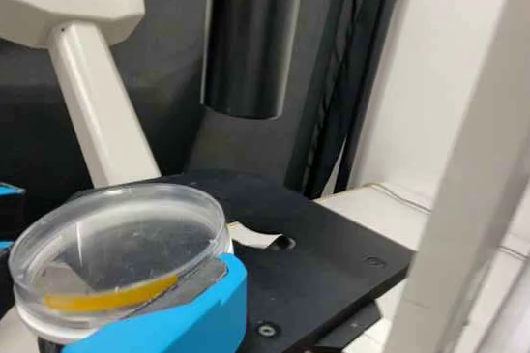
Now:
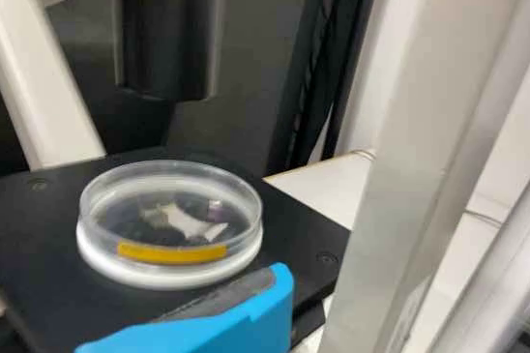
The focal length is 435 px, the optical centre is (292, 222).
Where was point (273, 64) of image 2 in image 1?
[289, 103]
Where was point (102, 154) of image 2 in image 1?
[158, 175]
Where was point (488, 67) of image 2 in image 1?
out of view
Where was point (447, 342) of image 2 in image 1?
[503, 325]
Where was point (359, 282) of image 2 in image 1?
[432, 262]
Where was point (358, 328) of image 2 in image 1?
[430, 305]
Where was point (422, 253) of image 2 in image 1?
[490, 233]
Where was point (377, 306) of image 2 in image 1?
[450, 282]
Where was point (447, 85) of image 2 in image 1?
[517, 88]
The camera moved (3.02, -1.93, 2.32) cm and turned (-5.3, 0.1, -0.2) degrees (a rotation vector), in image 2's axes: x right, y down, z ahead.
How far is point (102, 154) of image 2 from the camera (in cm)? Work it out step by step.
Same point in image 1: (158, 175)
Lens distortion: small
Corrected for the turn = (158, 175) rotated by (5.3, -0.1, 0.2) degrees = (155, 133)
Disparity in x = 155 − 102 = 53 px
Pixels from centre = 155 − 292 = -137 px
Depth = (focal length × move right − pixels from centre × move ahead) ÷ disparity = (435 × 3.02 − (-137) × 2.32) ÷ 53 = (1313.7 − (-317.84)) ÷ 53 = 1631.54 ÷ 53 = 30.8 cm
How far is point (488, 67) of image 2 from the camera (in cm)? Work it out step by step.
Same point in image 1: out of view, so can't triangulate
Depth ≈ 9.8 cm
